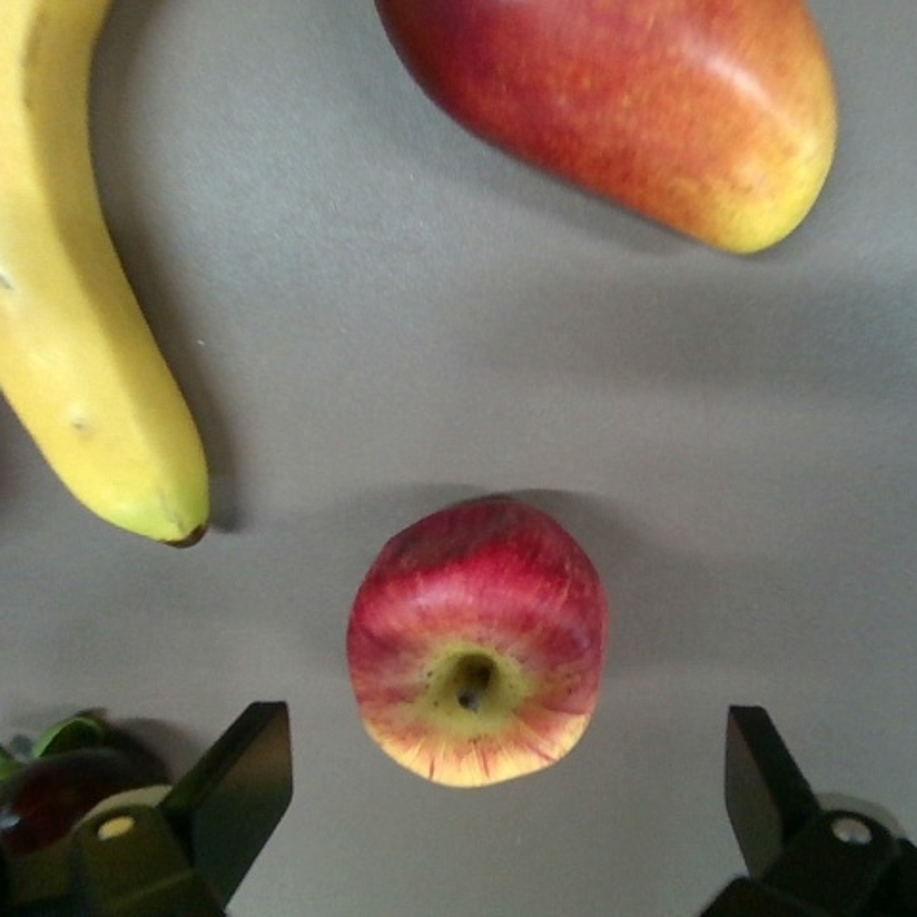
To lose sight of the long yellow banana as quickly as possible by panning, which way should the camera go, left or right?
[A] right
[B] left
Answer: A
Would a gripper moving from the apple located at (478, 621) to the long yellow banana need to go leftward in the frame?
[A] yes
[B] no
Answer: A
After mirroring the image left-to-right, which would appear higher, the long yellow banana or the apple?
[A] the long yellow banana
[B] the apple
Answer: A
